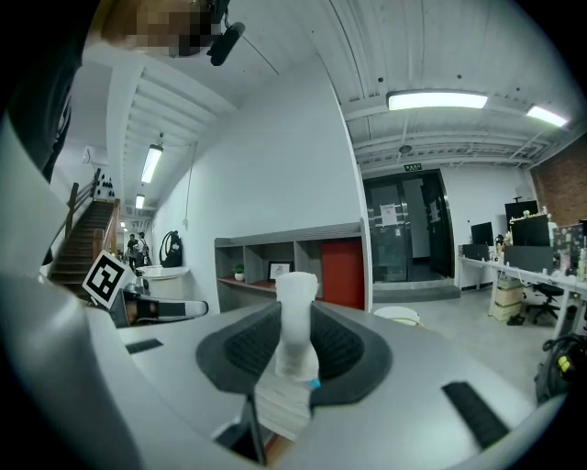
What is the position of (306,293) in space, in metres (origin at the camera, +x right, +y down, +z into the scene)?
(0.008, 0.049, 0.111)

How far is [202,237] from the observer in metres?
1.252

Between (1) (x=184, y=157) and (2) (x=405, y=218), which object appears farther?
(2) (x=405, y=218)

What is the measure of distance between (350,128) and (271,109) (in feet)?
4.691

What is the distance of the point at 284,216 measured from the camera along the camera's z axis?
74.8cm

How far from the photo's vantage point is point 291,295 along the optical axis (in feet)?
0.362

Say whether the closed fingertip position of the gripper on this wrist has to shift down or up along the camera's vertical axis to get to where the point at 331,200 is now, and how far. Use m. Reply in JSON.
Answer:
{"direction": "up", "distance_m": 0.212}

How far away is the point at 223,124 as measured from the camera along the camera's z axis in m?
1.272

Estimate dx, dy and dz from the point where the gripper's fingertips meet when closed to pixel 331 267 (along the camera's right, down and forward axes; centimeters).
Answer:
(15.3, 8.7, 46.2)

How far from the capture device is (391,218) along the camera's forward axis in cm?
280.9

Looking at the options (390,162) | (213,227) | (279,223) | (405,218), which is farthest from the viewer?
(405,218)

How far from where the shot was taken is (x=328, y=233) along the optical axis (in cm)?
53.0

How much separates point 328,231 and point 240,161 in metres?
0.920

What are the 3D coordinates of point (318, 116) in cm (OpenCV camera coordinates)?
(13.0, -70.8, 67.5)

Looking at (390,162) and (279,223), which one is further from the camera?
(390,162)

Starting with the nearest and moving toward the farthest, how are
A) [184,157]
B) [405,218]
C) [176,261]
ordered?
[176,261] < [184,157] < [405,218]

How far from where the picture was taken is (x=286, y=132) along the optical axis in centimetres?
78.1

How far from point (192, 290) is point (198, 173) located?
145.1cm

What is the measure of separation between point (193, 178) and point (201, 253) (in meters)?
1.050

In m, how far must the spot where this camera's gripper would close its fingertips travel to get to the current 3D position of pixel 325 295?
0.528

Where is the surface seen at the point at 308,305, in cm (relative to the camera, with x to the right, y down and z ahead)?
(1.0, 5.9, 10.8)

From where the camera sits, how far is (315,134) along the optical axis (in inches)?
26.79

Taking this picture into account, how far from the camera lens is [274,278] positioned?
2.386ft

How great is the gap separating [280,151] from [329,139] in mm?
320

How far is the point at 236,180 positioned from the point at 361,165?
271.3 centimetres

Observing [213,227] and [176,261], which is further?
[176,261]

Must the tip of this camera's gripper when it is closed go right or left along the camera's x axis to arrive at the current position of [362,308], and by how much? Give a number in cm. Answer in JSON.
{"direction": "right", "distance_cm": 25.4}
